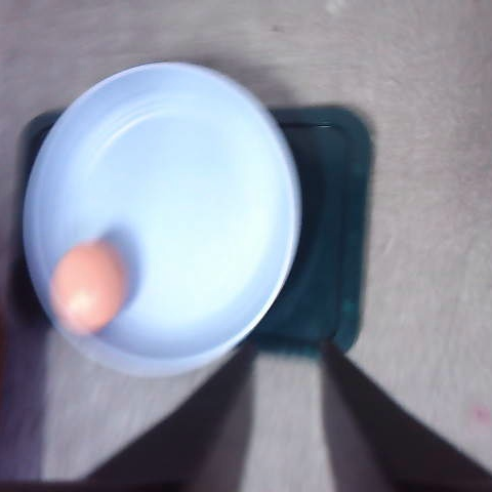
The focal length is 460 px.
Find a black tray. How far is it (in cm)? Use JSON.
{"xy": [316, 306], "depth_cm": 29.6}
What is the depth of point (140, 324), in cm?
32.2
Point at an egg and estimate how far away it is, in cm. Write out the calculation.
Position in the image: (88, 281)
Edge pixels: (54, 312), (122, 261)
Span in pixels = sqrt((122 - 54)**2 + (312 - 261)**2) = 85 px
Physical span ~ 5.8 cm
Depth = focal length * physical span / span in pixels = 460 * 5.8 / 85 = 31.4 cm
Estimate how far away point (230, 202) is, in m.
0.307
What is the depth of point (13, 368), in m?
0.363
